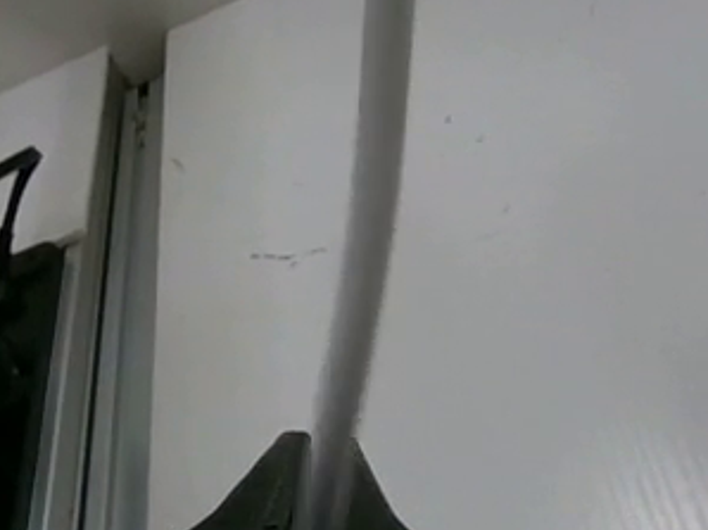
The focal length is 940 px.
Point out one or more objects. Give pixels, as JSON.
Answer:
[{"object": "white cable", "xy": [367, 200]}]

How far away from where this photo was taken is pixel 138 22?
63.7 centimetres

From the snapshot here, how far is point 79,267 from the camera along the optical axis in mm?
492

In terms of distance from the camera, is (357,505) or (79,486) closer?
(357,505)

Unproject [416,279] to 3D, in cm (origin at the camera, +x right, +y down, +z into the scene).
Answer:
(2.6, 0.6, 39.4)

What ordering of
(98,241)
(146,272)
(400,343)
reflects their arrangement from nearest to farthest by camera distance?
(400,343) < (146,272) < (98,241)

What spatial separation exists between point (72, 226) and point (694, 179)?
0.32 m

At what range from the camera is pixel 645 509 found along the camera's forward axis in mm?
288

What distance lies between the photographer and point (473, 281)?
1.248ft

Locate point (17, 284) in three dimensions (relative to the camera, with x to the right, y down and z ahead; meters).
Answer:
(-0.180, 0.010, 0.497)

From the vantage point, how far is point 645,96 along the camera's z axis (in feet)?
1.36

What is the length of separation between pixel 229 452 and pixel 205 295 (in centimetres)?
9.5

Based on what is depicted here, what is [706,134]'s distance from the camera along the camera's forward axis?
15.16 inches

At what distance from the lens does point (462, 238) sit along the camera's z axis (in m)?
0.40

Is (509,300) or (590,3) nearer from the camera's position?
(509,300)

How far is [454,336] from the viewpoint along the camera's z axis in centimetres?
36.5

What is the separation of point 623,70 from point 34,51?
15.89 inches

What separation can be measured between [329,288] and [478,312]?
2.94 inches
